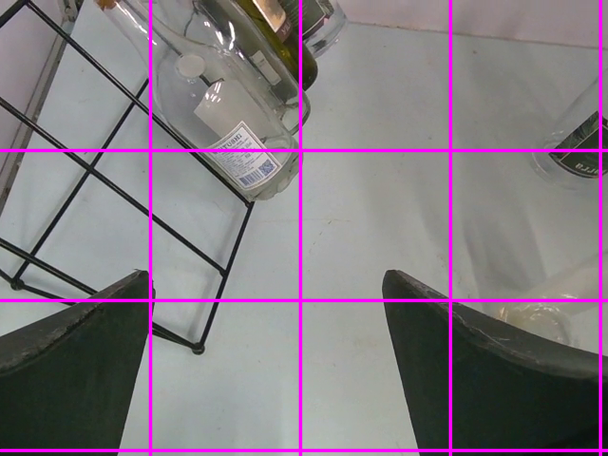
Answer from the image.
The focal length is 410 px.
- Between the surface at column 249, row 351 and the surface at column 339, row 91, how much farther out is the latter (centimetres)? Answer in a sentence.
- The gap is 20.9 centimeters.
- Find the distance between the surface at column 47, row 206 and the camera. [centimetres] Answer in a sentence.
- It's roughly 42.9 centimeters from the lens.
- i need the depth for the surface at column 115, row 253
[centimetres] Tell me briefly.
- About 41.8 centimeters from the camera.
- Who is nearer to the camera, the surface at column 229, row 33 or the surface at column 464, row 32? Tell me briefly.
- Looks like the surface at column 229, row 33.
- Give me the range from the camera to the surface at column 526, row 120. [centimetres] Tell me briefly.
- Roughly 64.3 centimeters.
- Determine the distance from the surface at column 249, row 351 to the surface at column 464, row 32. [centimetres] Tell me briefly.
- Looks like 67.8 centimeters.
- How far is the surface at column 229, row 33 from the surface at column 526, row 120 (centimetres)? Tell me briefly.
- Approximately 47.2 centimeters.
